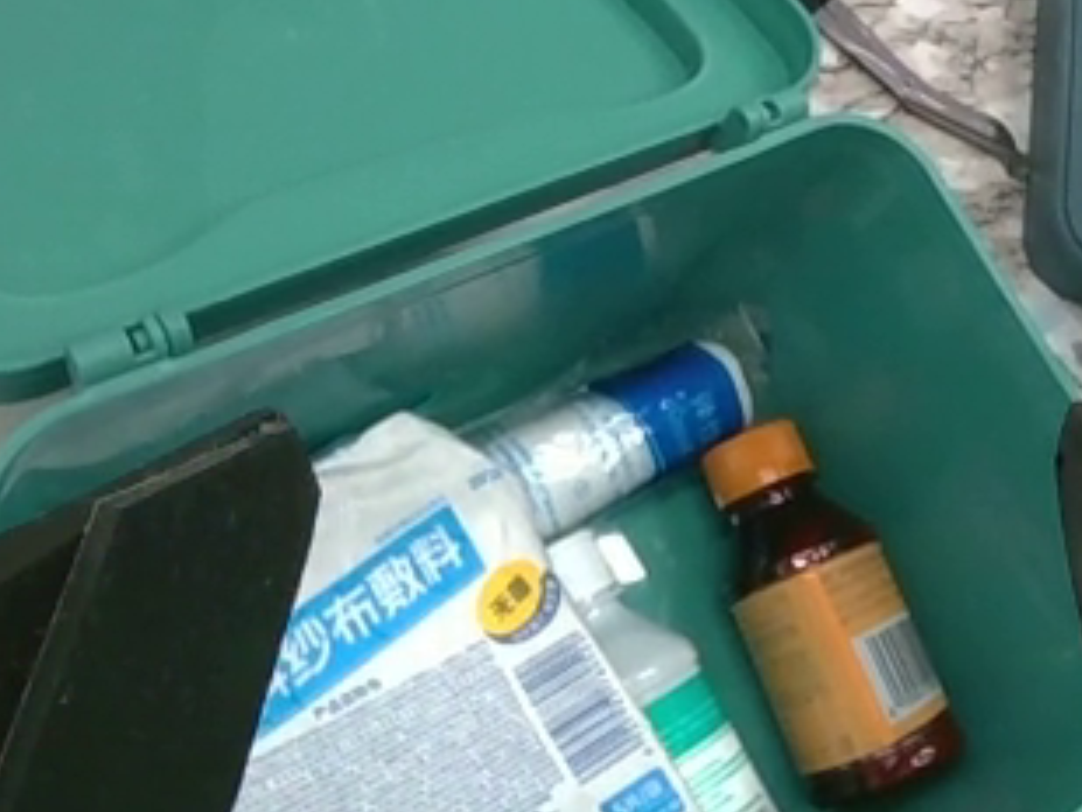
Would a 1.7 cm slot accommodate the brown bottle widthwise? No
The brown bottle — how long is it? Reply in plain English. It measures roughly 9.8 cm.
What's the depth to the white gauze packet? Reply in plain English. It's about 26.7 cm away.
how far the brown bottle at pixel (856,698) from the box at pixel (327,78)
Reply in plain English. 19.9 cm or so.
